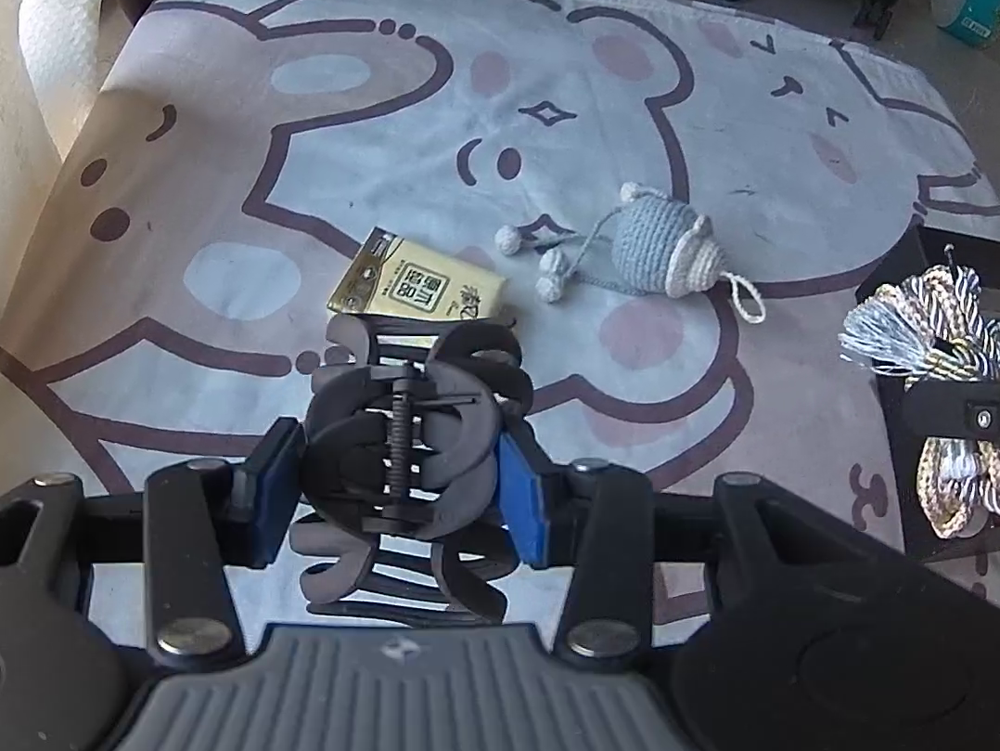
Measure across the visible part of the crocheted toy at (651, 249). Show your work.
Actual size ~ 5.4 cm
Edge pixels: (647, 295), (658, 191)
Size in the image = sqrt((658 - 647)**2 + (295 - 191)**2) = 105 px
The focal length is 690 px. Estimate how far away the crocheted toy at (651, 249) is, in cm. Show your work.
Distance from the camera = focal length * actual size / size in the image = 690 * 5.4 / 105 = 35.5 cm
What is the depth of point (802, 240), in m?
0.384
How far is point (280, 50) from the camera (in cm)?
46.8
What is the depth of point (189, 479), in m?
0.097
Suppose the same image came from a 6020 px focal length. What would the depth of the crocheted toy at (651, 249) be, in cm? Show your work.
Distance from the camera = focal length * actual size / size in the image = 6020 * 5.4 / 105 = 309.6 cm
